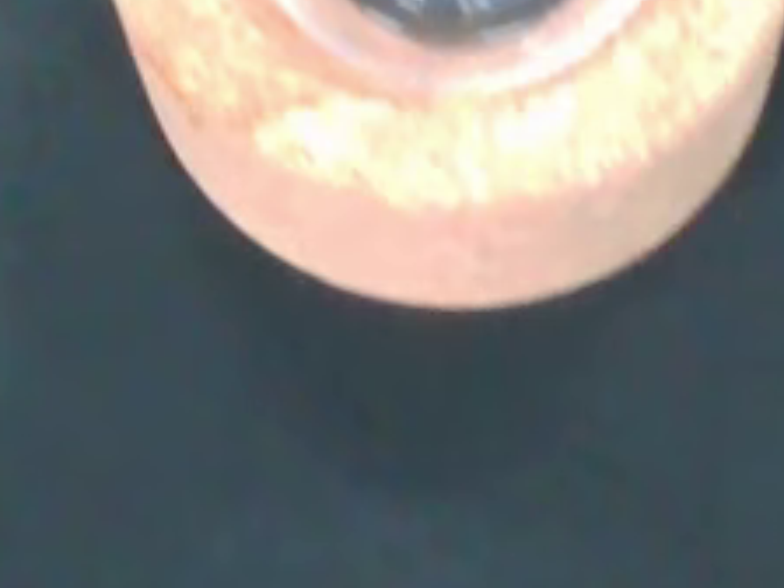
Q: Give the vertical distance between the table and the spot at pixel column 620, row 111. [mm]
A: 28 mm
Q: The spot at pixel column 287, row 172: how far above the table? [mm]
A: 26 mm
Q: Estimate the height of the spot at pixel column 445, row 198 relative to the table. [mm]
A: 27 mm
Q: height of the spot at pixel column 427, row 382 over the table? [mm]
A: 0 mm
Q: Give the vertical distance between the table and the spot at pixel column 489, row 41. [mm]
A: 29 mm
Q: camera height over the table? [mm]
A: 237 mm
